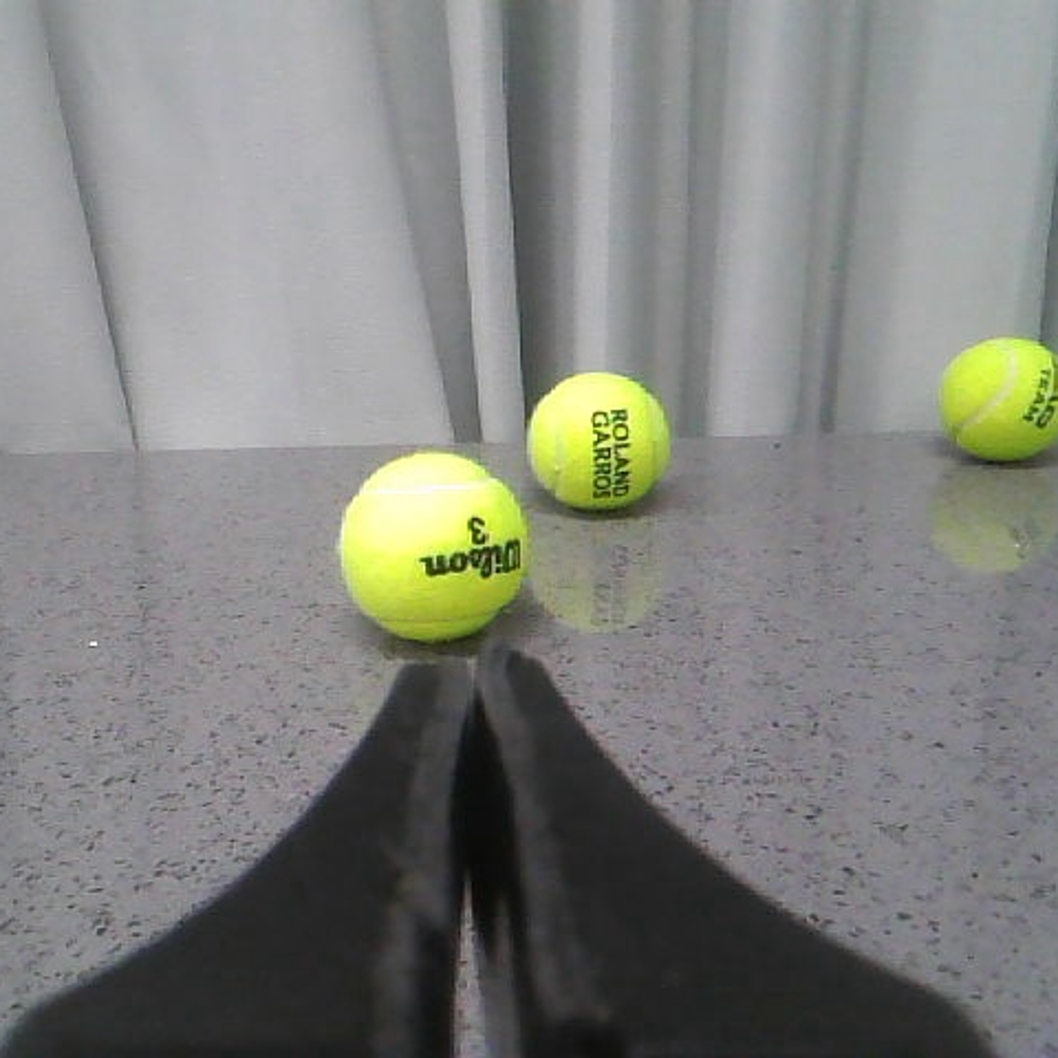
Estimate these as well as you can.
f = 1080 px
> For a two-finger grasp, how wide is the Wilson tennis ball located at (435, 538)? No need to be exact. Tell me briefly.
Something like 7 cm.
